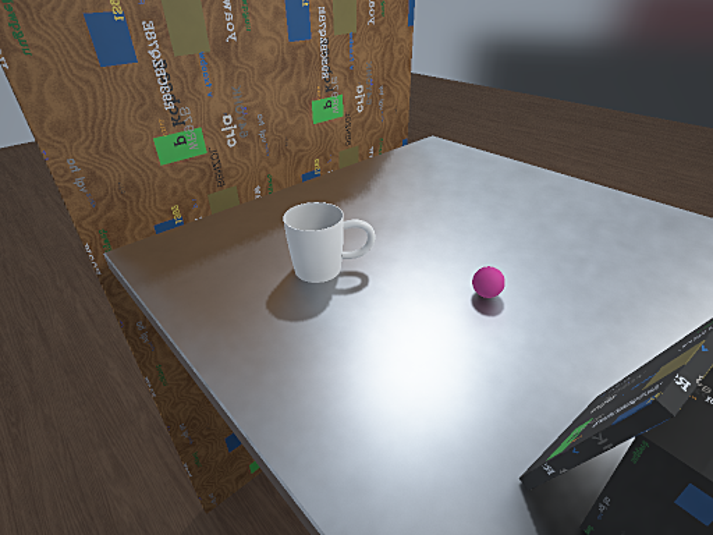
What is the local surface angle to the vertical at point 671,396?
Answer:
73°
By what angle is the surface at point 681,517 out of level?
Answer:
90°
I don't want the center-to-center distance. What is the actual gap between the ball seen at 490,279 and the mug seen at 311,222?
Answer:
12.9 cm
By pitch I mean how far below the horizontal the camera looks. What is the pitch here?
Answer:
35°
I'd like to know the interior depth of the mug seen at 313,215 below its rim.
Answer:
7.5 cm
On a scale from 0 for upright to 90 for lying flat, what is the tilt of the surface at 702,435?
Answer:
90°
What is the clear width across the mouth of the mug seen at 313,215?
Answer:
7.1 cm
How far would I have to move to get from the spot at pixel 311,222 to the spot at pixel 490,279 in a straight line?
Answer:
23.8 cm
